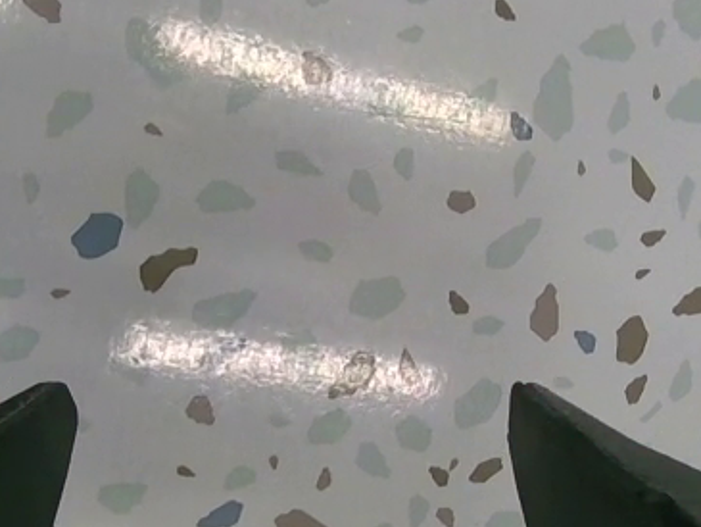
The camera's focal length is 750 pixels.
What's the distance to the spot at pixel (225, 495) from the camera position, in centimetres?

24.9 centimetres

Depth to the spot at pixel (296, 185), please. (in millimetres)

233 millimetres

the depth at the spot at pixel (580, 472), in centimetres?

10.8 centimetres

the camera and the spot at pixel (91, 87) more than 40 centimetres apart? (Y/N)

N

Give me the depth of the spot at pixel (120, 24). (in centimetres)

20.8 centimetres

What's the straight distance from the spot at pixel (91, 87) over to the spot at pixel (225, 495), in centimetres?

13.7 centimetres

